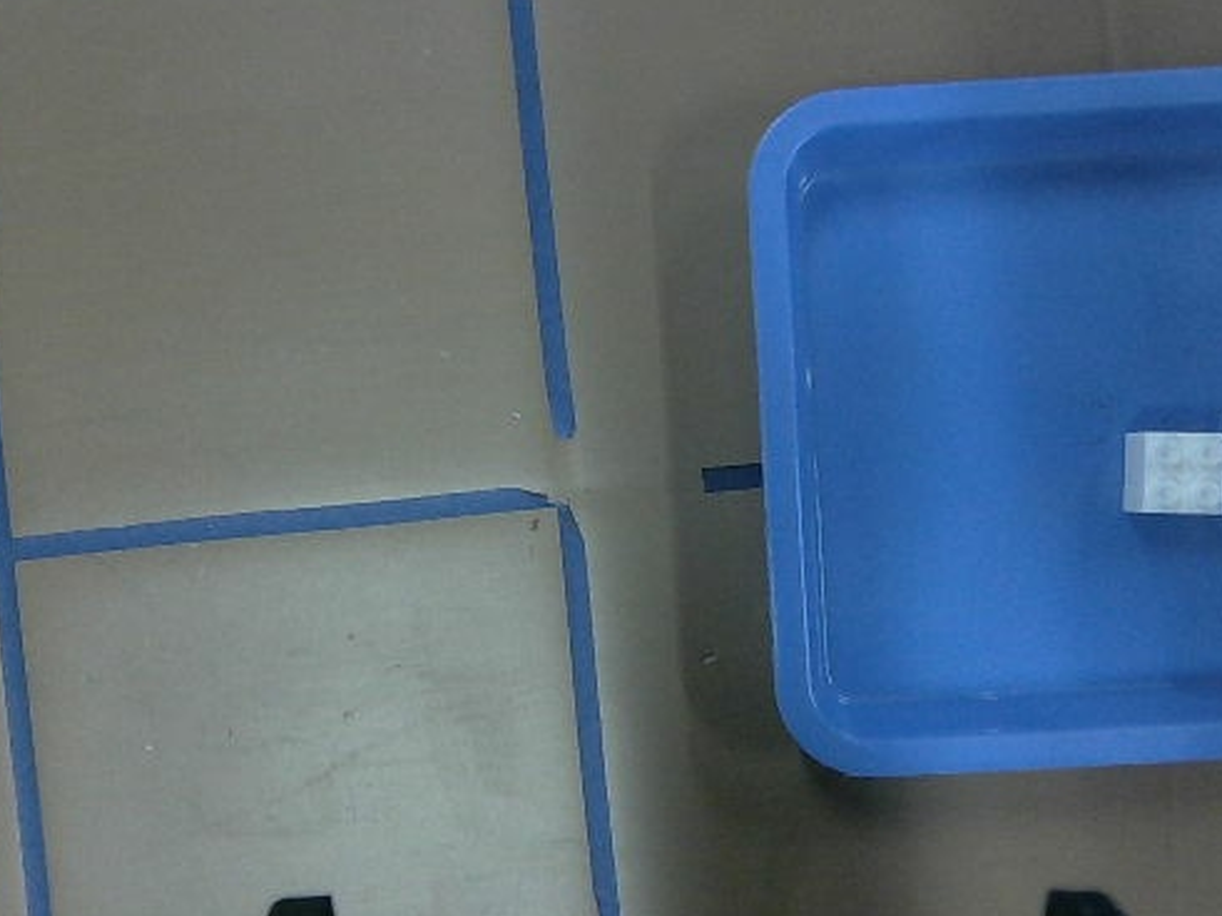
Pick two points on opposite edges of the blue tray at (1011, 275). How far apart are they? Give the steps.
Real size ≈ 26.3 cm
Edges: (1070, 78), (1104, 762)
Size in pixels = √((1104 - 1070)² + (762 - 78)²) = 685 px
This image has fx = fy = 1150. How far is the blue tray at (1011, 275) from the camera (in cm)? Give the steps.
Distance from the camera = focal length · real size / size in pixels = 1150 · 26.3 / 685 = 44.2 cm
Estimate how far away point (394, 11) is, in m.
0.478
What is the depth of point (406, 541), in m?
0.483
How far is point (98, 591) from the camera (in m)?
0.487
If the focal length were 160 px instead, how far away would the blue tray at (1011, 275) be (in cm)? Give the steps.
Distance from the camera = focal length · real size / size in pixels = 160 · 26.3 / 685 = 6.1 cm
